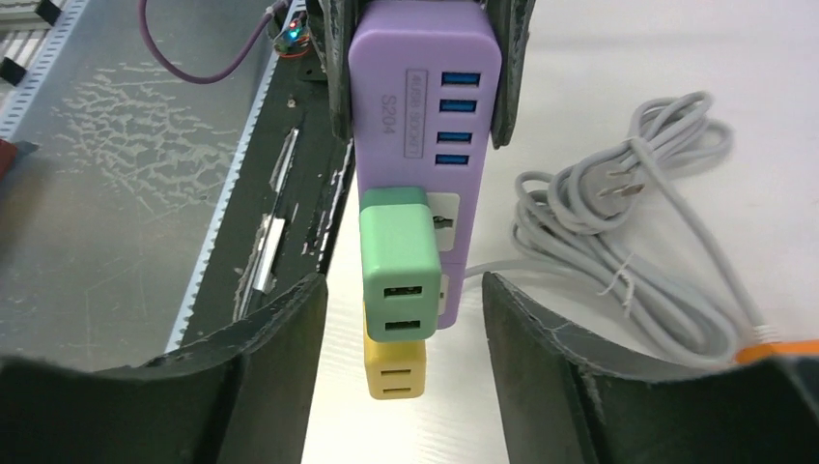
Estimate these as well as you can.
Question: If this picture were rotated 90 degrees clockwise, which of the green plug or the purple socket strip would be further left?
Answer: the green plug

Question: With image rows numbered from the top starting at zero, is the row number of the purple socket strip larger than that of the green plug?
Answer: no

